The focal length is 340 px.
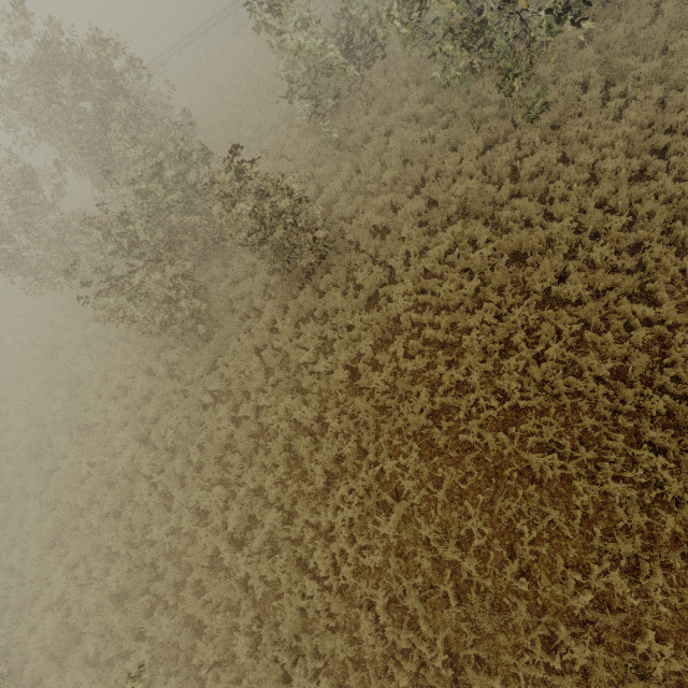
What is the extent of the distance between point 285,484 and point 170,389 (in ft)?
17.9

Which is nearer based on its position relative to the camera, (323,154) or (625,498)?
(625,498)

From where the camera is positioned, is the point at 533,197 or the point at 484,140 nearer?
the point at 533,197

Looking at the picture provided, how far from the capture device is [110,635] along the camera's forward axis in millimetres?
8609

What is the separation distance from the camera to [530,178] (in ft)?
32.4

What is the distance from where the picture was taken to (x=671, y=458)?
6074mm

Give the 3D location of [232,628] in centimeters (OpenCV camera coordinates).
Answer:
(-250, 640, 774)

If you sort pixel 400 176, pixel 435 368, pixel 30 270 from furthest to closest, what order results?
pixel 30 270, pixel 400 176, pixel 435 368

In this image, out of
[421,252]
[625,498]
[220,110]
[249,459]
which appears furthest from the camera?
[220,110]

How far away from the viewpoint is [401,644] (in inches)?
248

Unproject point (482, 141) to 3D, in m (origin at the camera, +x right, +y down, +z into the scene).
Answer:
(4.36, -6.40, 10.86)

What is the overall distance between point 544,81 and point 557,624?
14296 millimetres

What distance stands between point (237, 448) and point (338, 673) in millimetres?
5537

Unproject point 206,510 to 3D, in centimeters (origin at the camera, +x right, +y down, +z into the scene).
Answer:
(-377, 457, 946)

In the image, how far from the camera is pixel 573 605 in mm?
5949

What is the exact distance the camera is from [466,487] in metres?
7.09

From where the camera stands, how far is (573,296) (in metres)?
7.80

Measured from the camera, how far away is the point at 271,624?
7.53m

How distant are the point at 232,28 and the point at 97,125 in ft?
59.1

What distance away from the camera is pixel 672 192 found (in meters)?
7.94

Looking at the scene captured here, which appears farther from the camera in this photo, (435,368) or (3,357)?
(3,357)

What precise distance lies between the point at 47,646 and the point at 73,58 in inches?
752
